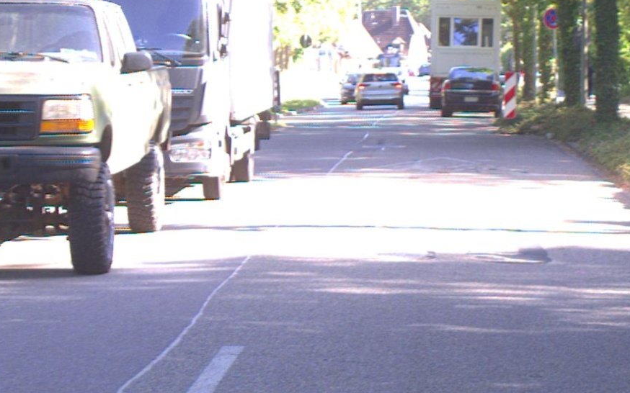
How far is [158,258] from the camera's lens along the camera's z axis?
19.3 m

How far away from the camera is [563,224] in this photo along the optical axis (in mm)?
23626

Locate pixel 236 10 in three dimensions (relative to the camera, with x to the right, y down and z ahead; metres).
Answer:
(-0.89, -2.09, 27.86)

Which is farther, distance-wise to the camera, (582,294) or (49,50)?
(49,50)

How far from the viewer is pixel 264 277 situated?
57.6 feet

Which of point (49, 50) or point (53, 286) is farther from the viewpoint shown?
point (49, 50)

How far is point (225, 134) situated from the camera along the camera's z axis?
26536 mm

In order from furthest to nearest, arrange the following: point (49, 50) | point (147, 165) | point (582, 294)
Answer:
point (147, 165)
point (49, 50)
point (582, 294)

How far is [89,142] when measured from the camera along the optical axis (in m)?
17.4

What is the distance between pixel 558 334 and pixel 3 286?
4.35 m

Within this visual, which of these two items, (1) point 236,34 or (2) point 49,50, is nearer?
(2) point 49,50

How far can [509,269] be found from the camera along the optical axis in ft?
60.9

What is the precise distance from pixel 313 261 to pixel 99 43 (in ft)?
8.49

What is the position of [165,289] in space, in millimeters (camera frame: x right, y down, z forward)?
(-1014, 627, 16762)

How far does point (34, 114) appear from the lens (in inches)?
690

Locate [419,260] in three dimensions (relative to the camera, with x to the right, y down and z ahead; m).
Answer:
(0.81, 0.49, 19.20)

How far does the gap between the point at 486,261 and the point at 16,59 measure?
3.96 m

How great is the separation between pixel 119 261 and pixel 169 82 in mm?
3659

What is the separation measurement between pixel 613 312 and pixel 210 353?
364 centimetres

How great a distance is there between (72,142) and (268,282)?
1.70 metres

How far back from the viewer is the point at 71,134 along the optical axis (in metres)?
17.3

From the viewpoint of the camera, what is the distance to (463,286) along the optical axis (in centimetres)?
1728

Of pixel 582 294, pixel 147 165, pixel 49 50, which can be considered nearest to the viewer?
pixel 582 294
